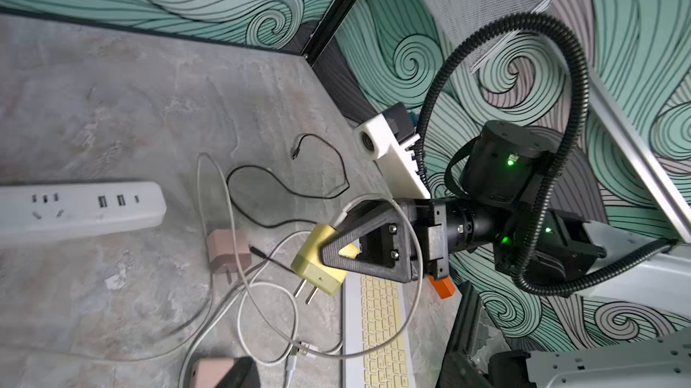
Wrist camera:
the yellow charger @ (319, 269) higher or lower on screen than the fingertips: higher
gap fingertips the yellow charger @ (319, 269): 13.0 centimetres
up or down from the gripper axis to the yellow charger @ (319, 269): down
